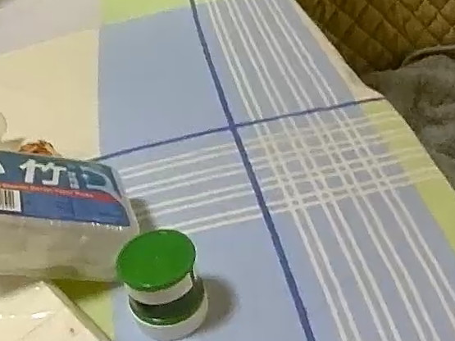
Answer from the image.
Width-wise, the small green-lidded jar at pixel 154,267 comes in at 0.027 meters.
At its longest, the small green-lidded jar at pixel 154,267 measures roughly 0.043 meters.
